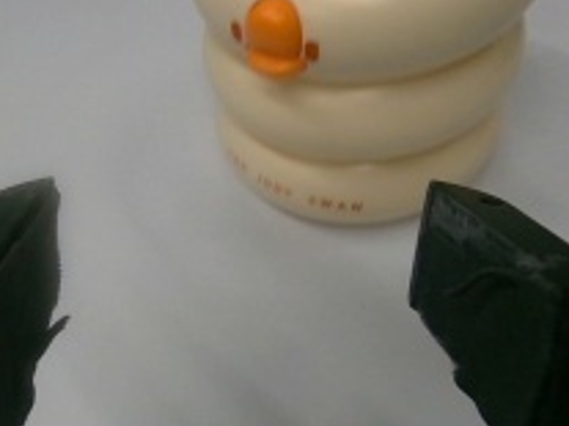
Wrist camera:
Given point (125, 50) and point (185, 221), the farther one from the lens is point (125, 50).
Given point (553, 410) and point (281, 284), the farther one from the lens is point (281, 284).
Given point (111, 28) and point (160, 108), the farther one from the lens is point (111, 28).
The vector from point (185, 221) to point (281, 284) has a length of 47 mm.
